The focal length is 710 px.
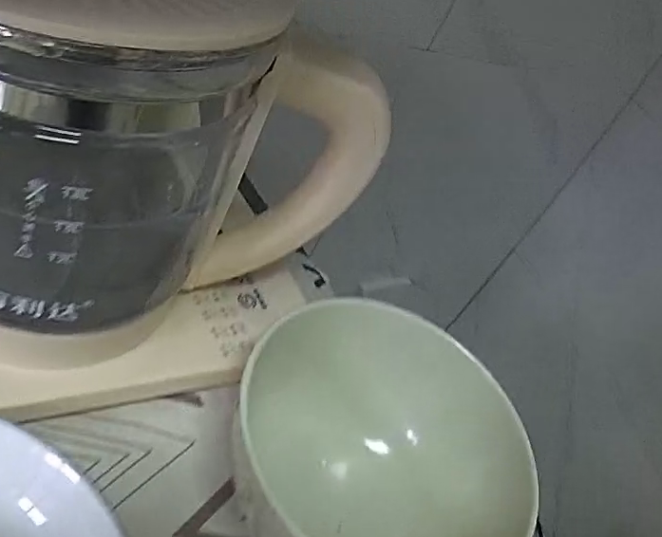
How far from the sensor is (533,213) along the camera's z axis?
0.946m

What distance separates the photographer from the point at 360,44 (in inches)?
21.15

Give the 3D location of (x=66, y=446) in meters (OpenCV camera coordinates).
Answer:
(-0.120, 0.080, 0.299)

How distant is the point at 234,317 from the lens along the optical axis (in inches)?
14.60

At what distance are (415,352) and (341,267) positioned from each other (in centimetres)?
43.7

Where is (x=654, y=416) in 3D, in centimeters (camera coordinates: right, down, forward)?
(42.8, 16.8, 83.7)

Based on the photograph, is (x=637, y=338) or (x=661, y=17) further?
(x=637, y=338)

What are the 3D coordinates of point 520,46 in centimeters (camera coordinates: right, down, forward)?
(18.7, -21.4, 64.0)

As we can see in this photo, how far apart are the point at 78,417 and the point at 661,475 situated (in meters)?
0.783

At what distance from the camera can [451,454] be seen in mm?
349

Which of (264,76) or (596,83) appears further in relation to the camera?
(596,83)

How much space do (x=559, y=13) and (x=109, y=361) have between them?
54.0 cm

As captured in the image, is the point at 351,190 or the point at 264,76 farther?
the point at 351,190

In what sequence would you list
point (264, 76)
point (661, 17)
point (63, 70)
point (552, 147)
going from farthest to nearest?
point (552, 147) > point (661, 17) > point (264, 76) > point (63, 70)

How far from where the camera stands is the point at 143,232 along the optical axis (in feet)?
0.861

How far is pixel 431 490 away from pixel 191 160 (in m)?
0.207

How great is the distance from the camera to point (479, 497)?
33.0cm

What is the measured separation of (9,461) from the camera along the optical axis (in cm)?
26.0

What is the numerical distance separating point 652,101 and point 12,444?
81.6cm

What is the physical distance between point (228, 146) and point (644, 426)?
774mm

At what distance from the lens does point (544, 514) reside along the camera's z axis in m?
0.978

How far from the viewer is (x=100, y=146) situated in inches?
8.78

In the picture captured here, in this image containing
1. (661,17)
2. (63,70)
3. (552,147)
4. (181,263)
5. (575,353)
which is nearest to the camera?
(63,70)
